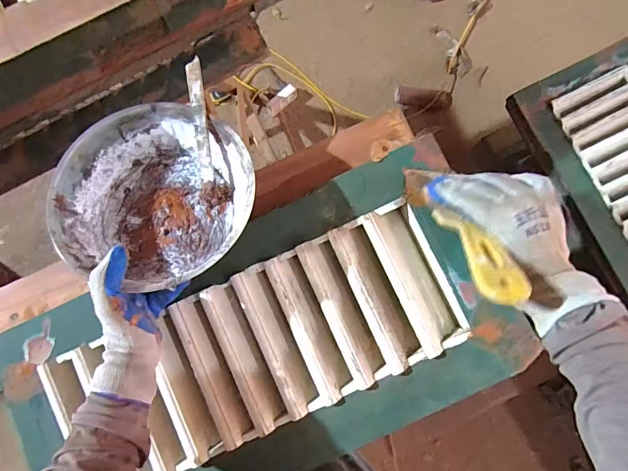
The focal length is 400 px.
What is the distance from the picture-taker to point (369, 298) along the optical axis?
462 mm

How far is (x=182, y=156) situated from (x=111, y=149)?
0.081 metres

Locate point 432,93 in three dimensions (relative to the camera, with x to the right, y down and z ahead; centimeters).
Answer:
(35.7, -43.5, 127.6)

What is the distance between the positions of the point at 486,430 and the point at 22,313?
1272mm

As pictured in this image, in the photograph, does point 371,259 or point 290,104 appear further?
point 290,104

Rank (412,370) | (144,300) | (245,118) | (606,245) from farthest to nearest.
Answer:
(245,118) > (606,245) > (412,370) > (144,300)

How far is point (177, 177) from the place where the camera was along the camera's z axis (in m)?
0.470

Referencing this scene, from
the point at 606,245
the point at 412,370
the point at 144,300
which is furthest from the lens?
the point at 606,245

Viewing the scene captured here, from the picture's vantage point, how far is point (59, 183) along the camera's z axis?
15.69 inches

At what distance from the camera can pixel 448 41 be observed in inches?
53.05

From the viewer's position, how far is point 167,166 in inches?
18.80

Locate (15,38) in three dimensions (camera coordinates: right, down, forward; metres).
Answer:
(-0.332, -0.219, 0.415)

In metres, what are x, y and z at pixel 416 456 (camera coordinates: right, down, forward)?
(0.294, 0.643, 1.207)

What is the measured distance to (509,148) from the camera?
117.5cm

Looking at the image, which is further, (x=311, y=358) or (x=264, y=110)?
(x=264, y=110)

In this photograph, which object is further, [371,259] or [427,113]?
[427,113]

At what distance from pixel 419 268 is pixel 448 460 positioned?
99.5 centimetres

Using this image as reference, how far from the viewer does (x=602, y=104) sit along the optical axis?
91.0cm

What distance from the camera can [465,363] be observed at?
46.8 centimetres

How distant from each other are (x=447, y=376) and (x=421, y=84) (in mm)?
1087

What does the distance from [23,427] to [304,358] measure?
0.334 meters

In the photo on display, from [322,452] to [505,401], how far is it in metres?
1.019

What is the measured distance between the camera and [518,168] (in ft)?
3.796
